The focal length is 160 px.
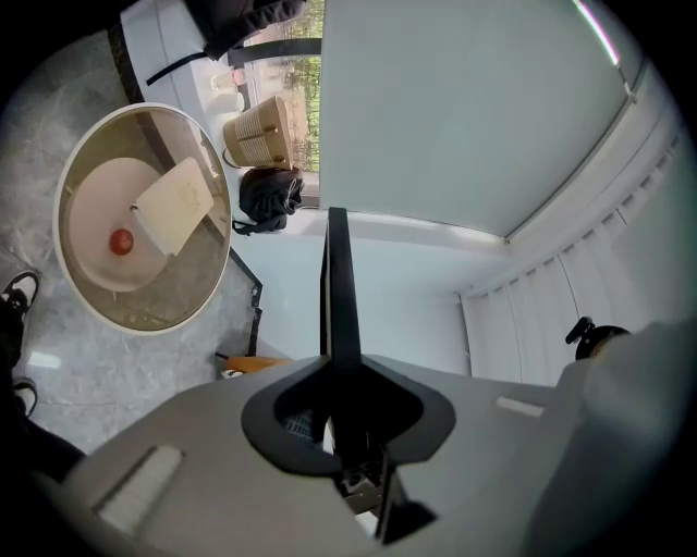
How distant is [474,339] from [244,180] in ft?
8.923

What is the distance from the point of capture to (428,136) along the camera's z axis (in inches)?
22.97

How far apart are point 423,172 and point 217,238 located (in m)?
1.047

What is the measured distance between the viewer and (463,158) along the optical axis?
25.61 inches

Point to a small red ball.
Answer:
(121, 243)

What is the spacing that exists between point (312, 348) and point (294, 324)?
0.323 meters

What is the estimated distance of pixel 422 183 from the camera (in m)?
0.835

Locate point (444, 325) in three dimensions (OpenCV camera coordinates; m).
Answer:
(1.236, 0.628, 1.863)

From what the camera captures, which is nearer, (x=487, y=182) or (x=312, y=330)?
(x=487, y=182)

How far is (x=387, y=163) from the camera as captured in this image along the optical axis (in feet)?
2.429

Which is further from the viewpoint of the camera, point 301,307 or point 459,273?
point 301,307

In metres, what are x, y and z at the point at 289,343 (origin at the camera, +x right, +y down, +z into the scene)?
(-0.628, 0.722, 1.649)

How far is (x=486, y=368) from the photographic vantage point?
60.54 inches

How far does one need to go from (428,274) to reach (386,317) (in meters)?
0.688

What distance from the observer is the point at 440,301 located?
1983 mm

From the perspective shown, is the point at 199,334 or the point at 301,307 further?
the point at 301,307

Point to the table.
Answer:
[154,295]

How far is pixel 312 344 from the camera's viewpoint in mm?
1671

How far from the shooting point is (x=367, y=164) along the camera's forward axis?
0.750 meters
